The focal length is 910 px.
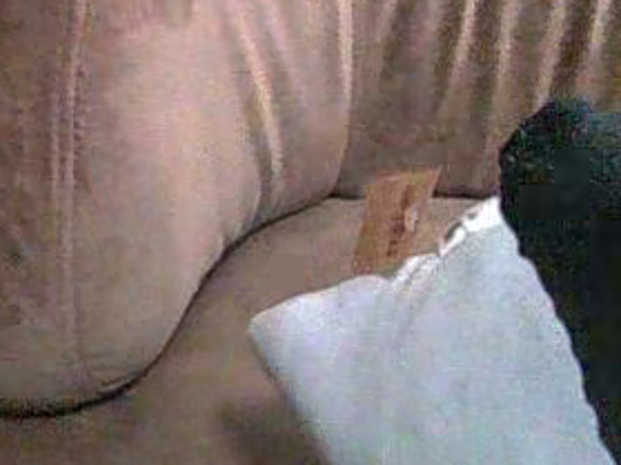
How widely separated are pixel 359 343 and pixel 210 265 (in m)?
0.26

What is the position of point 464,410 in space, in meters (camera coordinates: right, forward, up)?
(0.047, 0.309, -0.056)

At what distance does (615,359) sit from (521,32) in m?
0.60

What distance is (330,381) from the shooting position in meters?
0.36

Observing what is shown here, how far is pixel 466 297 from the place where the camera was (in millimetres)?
309

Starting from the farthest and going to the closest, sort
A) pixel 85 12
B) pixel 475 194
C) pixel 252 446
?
1. pixel 475 194
2. pixel 252 446
3. pixel 85 12

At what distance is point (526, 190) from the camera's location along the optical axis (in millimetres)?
104

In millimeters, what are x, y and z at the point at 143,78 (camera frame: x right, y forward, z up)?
(-83, 444, 76)

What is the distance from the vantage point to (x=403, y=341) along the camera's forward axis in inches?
12.89

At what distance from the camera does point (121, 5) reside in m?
0.43

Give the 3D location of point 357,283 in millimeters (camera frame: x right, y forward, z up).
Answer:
(17, 368, -20)

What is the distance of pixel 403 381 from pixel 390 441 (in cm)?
2.7

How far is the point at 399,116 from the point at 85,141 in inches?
12.13

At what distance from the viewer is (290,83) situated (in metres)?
0.59

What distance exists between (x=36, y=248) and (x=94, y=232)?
0.098 ft

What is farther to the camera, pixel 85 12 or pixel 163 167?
pixel 163 167

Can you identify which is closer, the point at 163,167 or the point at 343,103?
the point at 163,167

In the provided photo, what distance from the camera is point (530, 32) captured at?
66.1cm

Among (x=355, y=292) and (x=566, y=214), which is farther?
(x=355, y=292)

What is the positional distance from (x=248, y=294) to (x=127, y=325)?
5.64 inches

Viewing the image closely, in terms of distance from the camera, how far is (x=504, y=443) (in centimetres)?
29.5

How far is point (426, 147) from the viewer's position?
27.61 inches

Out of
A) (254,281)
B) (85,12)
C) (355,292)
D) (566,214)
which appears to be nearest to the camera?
(566,214)
